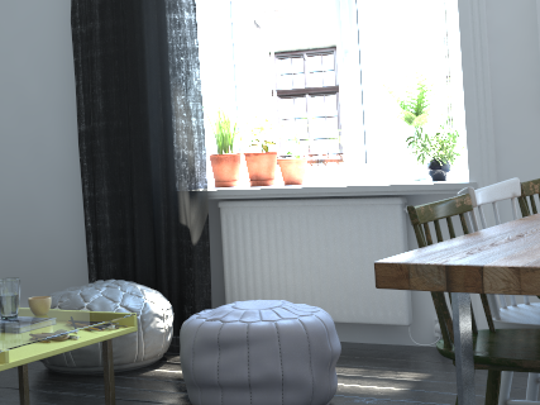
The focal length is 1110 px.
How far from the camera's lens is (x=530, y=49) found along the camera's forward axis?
4876 millimetres

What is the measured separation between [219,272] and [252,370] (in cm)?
186

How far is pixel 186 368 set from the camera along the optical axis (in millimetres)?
4193

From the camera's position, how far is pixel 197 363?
414 centimetres

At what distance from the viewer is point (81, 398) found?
181 inches

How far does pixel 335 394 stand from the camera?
448 cm

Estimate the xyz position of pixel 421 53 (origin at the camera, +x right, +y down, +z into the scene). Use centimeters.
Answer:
(76, -75, 563)

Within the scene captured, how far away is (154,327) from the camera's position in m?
5.11

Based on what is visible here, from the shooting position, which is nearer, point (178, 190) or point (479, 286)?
point (479, 286)

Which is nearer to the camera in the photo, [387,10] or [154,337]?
[154,337]

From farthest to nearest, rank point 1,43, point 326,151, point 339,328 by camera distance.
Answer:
point 1,43
point 326,151
point 339,328

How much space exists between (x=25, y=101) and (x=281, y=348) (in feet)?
9.48

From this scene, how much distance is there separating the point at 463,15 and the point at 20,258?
295 centimetres

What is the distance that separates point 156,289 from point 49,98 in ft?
4.23

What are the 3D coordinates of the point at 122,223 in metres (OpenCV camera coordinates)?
(-0.78, 0.11, 5.86)

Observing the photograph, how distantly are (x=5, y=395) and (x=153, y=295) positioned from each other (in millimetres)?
863

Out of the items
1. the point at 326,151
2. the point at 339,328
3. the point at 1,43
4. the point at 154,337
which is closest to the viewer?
the point at 154,337

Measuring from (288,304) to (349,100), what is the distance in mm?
1781

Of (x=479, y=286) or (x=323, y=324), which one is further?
(x=323, y=324)

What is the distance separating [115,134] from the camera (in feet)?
19.1

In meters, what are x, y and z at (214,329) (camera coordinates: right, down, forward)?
(-0.21, 0.46, 4.12)

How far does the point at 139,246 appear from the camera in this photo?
5.80 m

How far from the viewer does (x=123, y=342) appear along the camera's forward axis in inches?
197
